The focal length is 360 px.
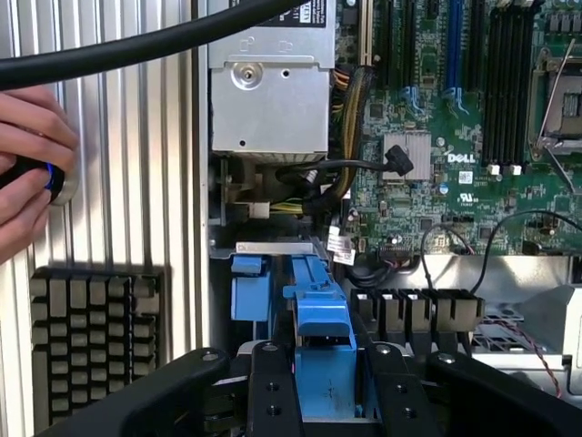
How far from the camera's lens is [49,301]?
34.2 centimetres

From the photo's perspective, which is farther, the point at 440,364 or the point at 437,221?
the point at 437,221

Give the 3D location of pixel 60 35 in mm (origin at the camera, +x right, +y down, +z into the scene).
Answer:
(-224, -182, 344)

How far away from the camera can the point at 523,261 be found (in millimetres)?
363

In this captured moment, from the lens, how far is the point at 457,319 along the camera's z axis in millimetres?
278

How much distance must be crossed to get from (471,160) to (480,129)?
30 millimetres

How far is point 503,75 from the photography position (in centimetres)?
32.8

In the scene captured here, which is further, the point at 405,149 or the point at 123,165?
the point at 123,165

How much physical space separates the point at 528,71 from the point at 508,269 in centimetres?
19.2

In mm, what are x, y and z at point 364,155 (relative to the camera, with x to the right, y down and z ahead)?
(70, -64, 340)

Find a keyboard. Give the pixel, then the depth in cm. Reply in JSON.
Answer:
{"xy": [91, 336], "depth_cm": 34.2}

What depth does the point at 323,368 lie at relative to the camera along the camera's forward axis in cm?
11.4

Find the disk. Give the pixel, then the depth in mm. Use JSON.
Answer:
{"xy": [322, 332], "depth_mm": 118}

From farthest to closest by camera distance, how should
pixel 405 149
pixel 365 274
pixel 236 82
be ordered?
pixel 365 274
pixel 405 149
pixel 236 82

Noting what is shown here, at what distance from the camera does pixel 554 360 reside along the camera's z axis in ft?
0.91

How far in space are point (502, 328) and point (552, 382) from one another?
0.06m

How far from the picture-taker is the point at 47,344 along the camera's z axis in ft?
1.14

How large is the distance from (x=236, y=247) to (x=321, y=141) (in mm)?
77

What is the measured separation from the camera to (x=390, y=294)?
0.29 meters
